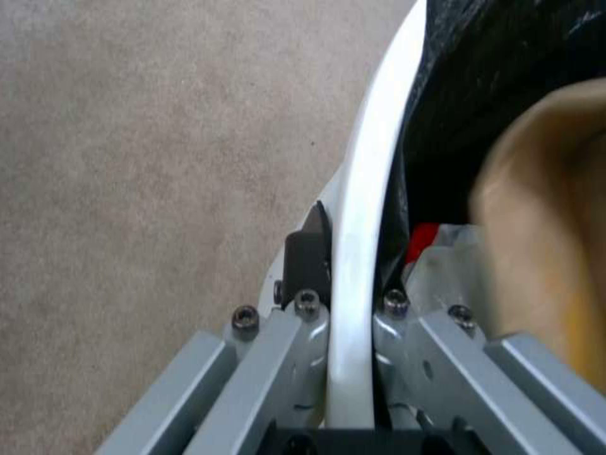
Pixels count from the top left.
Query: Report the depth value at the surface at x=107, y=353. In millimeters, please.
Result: around 362 millimeters
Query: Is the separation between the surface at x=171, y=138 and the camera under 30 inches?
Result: yes
